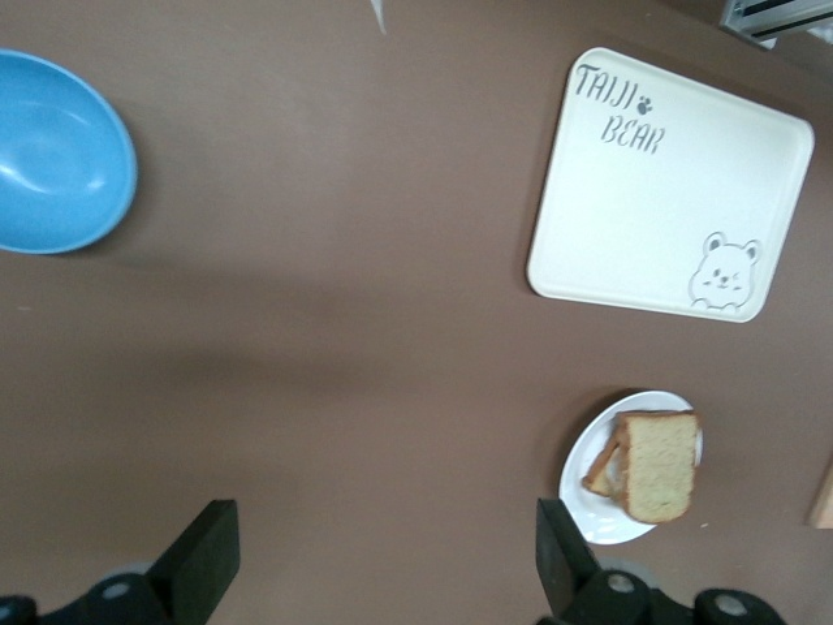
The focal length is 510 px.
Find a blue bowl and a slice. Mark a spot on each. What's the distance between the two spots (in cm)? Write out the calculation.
Blue bowl: at (68, 155), depth ≈ 38.5 cm
Slice: at (657, 442), depth ≈ 62.2 cm
Offset across the image ≈ 63.1 cm
Depth offset = 62.2 - 38.5 = 23.7 cm
Distance = sqrt(offset across the image^2 + depth offset^2) = sqrt(63.1^2 + 23.7^2) = 67.4 cm
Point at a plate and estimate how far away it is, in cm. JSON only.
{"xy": [603, 521], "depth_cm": 67.6}
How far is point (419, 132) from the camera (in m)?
0.481
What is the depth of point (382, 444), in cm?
55.4
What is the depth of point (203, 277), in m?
0.450
